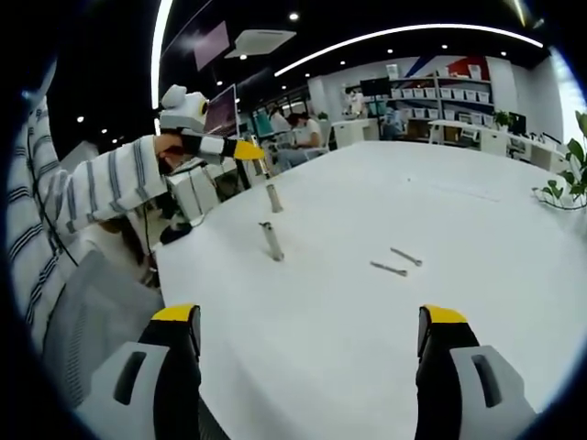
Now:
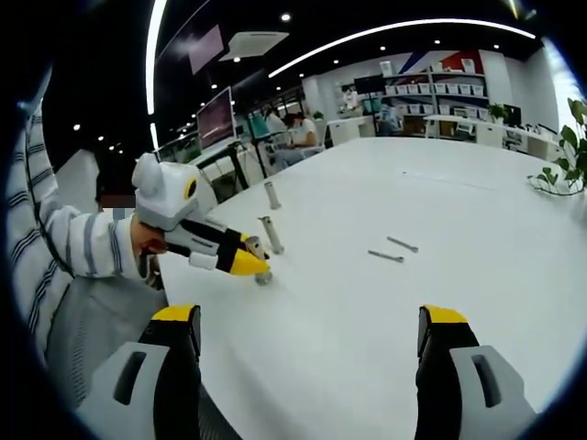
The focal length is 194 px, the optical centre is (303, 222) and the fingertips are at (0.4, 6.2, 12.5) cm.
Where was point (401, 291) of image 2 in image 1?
[403, 304]
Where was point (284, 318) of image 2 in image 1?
[284, 326]
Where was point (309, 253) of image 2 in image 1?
[310, 261]
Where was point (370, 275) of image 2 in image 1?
[372, 287]
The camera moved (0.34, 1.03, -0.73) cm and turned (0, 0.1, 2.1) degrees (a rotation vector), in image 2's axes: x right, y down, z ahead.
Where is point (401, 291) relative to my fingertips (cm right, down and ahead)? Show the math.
In image 1: (403, 304)
Lens distortion: too large to triangulate
Depth by eye ≈ 18.6 cm
Right of the camera ≈ 10.9 cm
Down from the camera ≈ 7.8 cm
Offset = (right, down, depth) - fingertips = (10.9, 7.8, 18.6) - (0.4, 6.2, 12.5) = (10.5, 1.6, 6.1) cm
Between the fingers? no
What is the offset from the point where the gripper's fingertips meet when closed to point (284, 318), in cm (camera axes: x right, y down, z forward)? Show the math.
In image 1: (284, 326)
Lens distortion: too large to triangulate
Depth by eye ≈ 19.8 cm
Right of the camera ≈ -2.1 cm
Down from the camera ≈ 10.8 cm
Offset = (right, down, depth) - fingertips = (-2.1, 10.8, 19.8) - (0.4, 6.2, 12.5) = (-2.5, 4.6, 7.3) cm
Between the fingers? no
